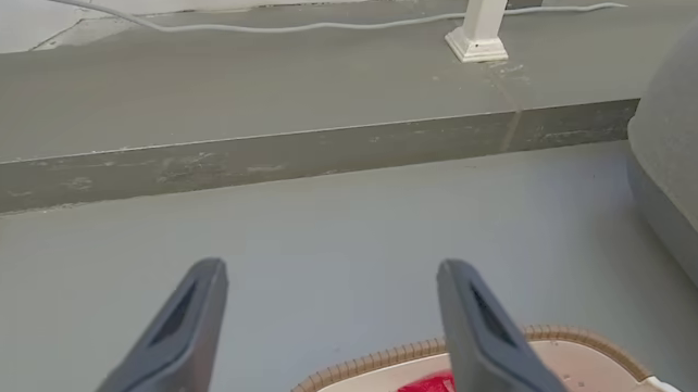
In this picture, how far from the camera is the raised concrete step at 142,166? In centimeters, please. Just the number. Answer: 61.1
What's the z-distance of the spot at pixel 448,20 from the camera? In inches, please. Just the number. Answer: 34.0
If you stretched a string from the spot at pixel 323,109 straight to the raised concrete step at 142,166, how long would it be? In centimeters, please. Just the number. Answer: 23.1
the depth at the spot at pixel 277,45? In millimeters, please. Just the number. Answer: 779
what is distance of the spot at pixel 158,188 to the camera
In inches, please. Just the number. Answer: 25.1
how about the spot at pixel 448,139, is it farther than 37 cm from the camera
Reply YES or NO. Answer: YES
